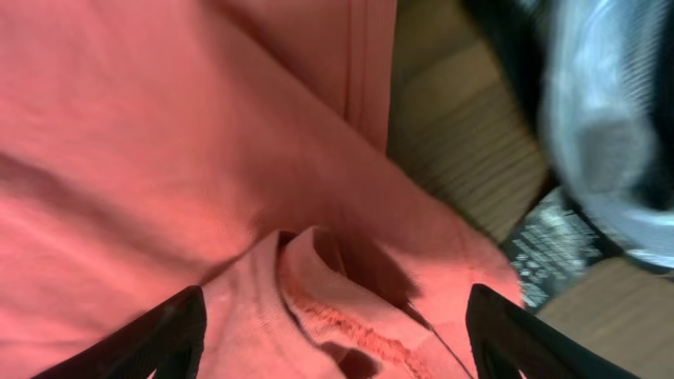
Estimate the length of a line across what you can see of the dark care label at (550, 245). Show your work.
True size ≈ 3.2 cm
Edges: (529, 213), (574, 280)
Apparent size = √((574 − 529)² + (280 − 213)²) = 81 px
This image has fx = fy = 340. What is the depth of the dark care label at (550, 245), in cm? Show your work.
Distance from the camera = focal length × true size / apparent size = 340 × 3.2 / 81 = 13.4 cm
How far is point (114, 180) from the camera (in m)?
0.14
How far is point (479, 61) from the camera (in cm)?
12.9
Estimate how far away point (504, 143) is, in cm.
13.0
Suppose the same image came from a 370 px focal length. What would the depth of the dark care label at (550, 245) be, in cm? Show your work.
Distance from the camera = focal length × true size / apparent size = 370 × 3.2 / 81 = 14.6 cm
